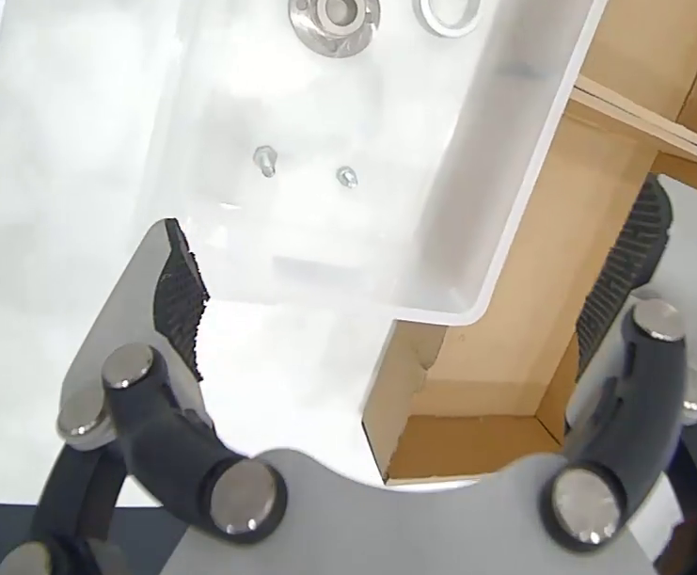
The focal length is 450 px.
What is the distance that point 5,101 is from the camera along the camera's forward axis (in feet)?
0.842

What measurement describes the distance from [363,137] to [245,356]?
187 millimetres

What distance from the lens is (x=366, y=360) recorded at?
0.404 metres

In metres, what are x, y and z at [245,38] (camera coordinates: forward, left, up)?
(0.261, 0.066, 0.148)

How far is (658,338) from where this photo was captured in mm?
74

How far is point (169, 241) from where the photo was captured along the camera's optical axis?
115 mm

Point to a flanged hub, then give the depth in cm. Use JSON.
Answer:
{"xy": [335, 12], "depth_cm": 24.6}

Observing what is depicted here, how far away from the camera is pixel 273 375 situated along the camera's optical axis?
15.34 inches

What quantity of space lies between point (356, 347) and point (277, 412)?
81mm

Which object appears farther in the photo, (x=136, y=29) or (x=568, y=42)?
(x=136, y=29)

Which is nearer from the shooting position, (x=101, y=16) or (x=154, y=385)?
(x=154, y=385)

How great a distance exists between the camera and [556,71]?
0.224 m

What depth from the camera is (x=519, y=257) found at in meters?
0.389

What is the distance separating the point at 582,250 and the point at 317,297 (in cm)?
28.4

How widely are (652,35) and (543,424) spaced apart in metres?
0.395

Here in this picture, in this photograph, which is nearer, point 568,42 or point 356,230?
point 568,42

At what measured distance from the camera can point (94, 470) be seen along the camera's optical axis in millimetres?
90

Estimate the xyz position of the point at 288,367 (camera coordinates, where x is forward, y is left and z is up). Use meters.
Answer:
(0.389, 0.049, -0.060)
